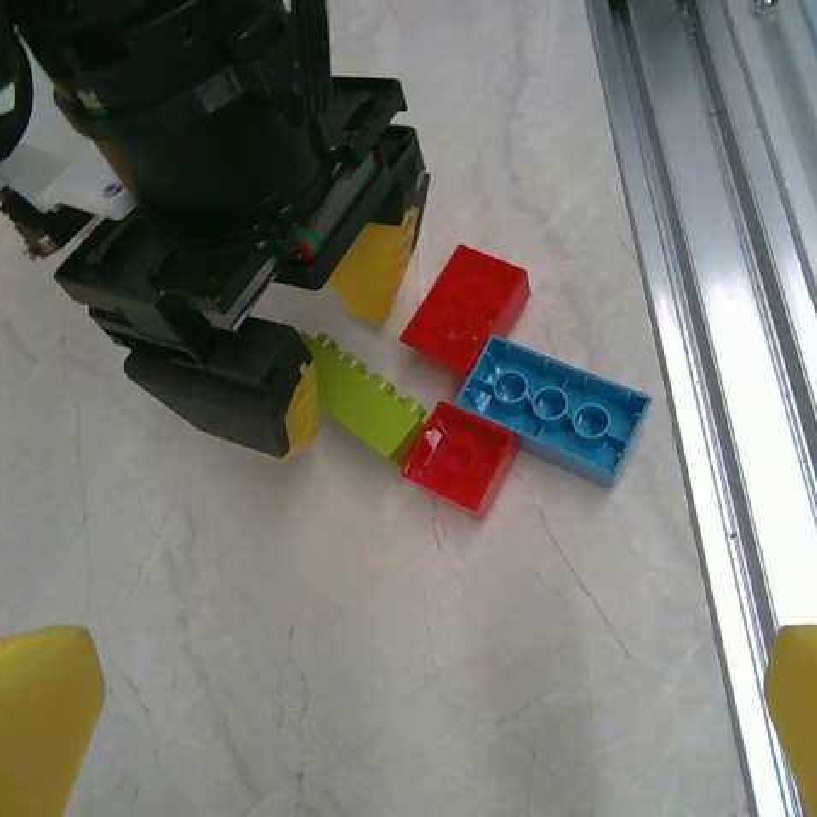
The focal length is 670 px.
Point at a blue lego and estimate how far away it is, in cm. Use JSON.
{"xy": [576, 417], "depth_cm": 23.9}
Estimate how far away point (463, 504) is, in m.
0.235
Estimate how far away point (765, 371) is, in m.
0.249
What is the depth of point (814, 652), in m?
0.083
